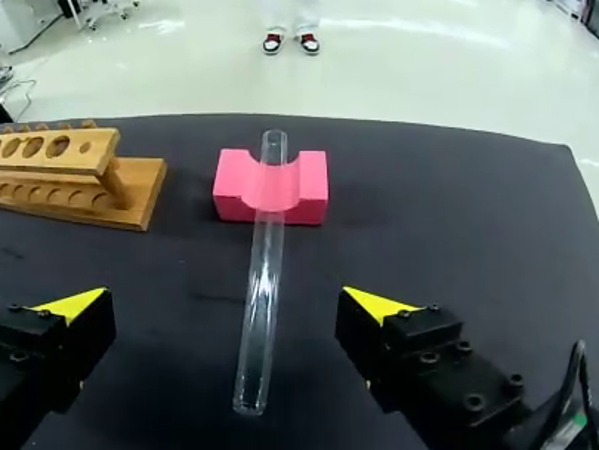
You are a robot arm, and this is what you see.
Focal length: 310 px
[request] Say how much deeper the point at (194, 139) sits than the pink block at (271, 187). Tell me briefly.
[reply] 5.2 centimeters.
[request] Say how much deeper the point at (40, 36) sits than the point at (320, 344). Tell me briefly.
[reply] 189.9 centimeters.
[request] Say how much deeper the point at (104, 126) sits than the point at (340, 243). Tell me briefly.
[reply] 5.5 centimeters.
